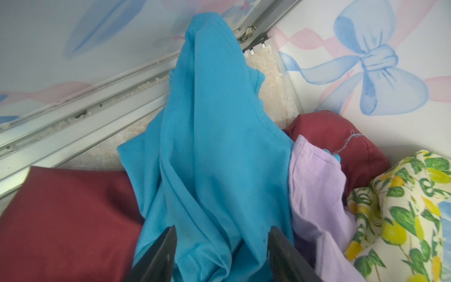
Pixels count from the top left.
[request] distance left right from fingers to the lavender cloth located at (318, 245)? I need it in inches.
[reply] 2.6 inches to the right, roughly.
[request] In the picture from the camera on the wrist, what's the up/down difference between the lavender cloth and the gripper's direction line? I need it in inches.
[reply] Shift 0.6 inches down to line up.
